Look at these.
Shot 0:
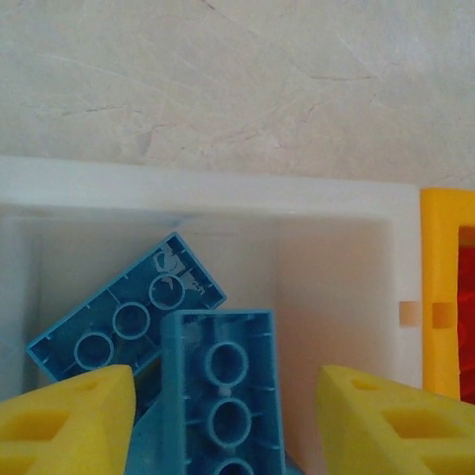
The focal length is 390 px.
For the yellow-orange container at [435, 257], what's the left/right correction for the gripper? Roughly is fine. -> For the yellow-orange container at [435, 257]: 6 centimeters to the right.
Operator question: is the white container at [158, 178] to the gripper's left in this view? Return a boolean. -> True
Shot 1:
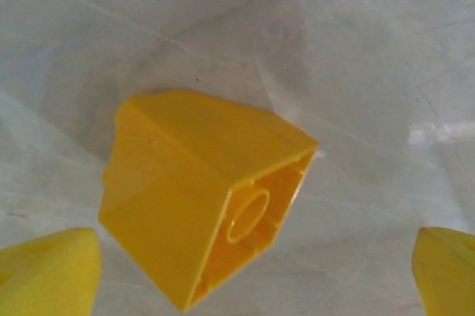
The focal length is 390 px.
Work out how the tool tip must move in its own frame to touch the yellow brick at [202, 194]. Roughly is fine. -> Move 1 centimeter to the left, 3 centimeters up and 2 centimeters back.
